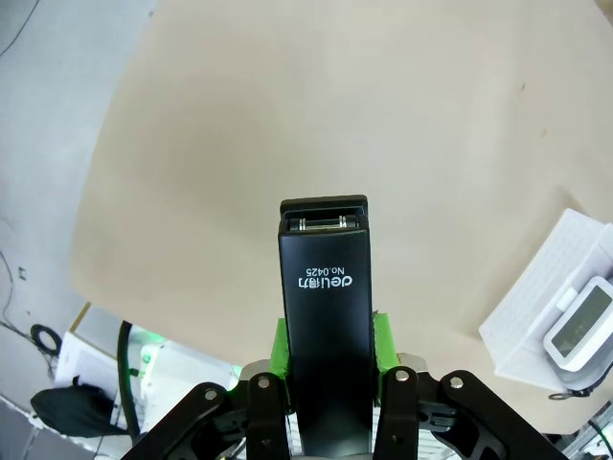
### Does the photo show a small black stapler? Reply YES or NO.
YES

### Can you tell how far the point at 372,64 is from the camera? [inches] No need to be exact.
Around 10 inches

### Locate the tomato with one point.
Not in this picture

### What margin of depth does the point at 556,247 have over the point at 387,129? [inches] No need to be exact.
Around 2 inches

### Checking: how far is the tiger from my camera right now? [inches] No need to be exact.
Tiger not visible

